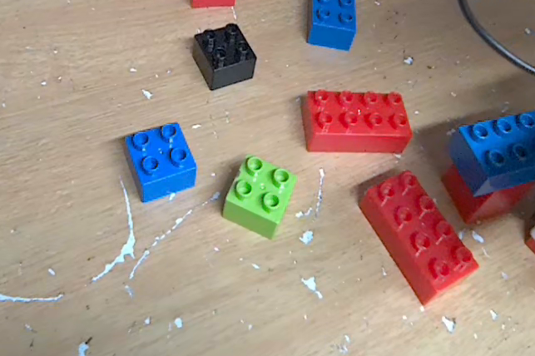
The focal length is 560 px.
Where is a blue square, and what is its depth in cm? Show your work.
Location: (158, 149)
Edges: (153, 129), (172, 193)
Apparent size = √((172 - 153)² + (193 - 129)²) = 67 px
True size ≈ 3.5 cm
Depth = focal length × true size / apparent size = 560 × 3.5 / 67 = 29.3 cm
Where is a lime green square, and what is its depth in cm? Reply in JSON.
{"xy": [263, 190], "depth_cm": 30.8}
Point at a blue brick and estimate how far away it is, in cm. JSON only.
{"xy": [507, 152], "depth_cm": 30.1}
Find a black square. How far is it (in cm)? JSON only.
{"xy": [225, 55], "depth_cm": 35.7}
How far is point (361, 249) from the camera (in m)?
0.318
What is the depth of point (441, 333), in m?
0.298
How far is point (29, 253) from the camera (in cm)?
28.6
